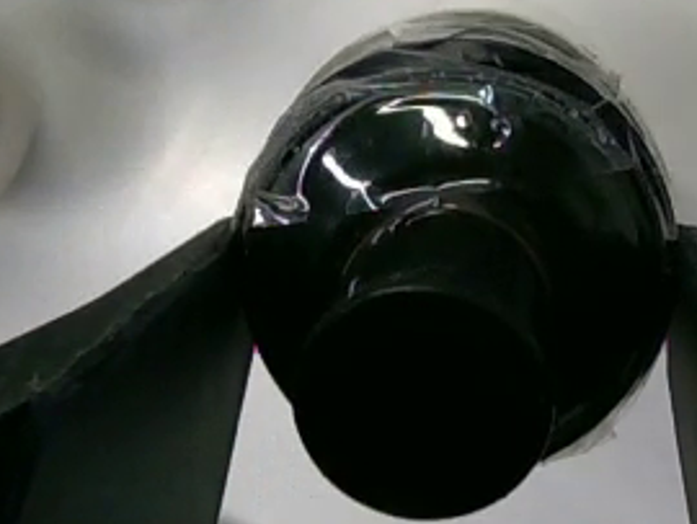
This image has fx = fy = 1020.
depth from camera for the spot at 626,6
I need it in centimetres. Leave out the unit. 32.1
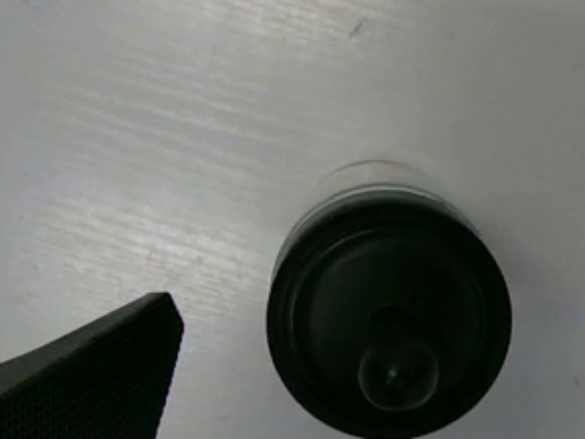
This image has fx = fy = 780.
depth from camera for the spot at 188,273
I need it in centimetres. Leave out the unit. 30.3
